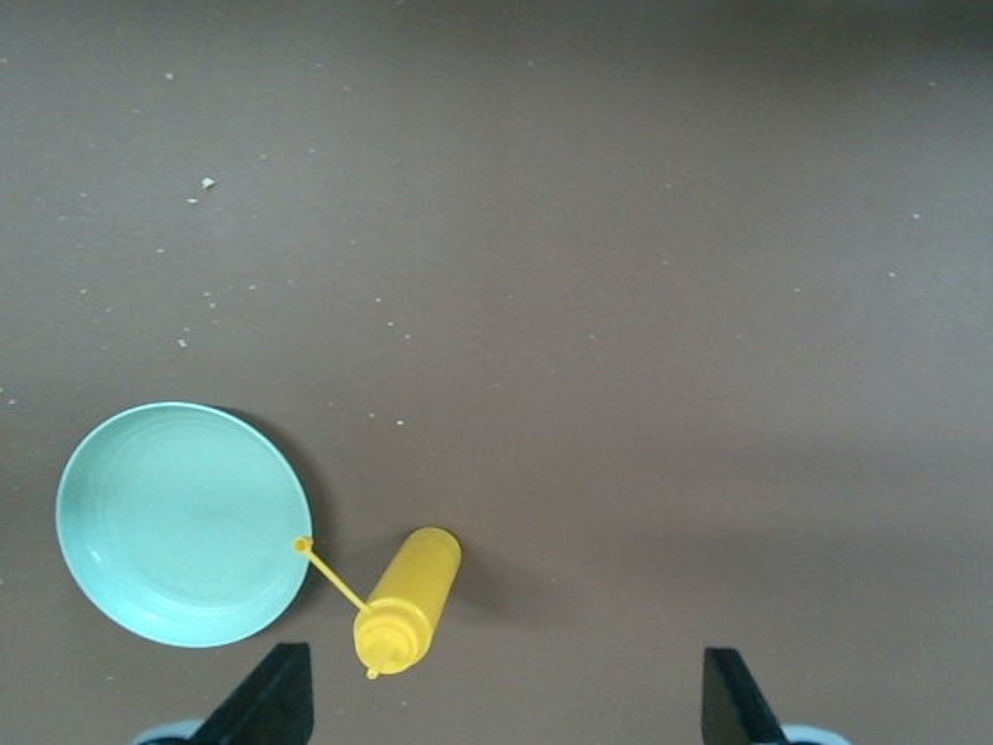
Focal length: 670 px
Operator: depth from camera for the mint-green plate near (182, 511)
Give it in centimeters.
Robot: The mint-green plate near (182, 511) sits about 53.4 centimeters away.
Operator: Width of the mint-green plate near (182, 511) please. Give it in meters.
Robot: Probably around 0.191 meters.
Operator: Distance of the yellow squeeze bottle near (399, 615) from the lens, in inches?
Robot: The camera is 16.1 inches from the yellow squeeze bottle near (399, 615).
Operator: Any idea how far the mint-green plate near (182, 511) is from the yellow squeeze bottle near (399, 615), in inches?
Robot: The distance is about 9.6 inches.
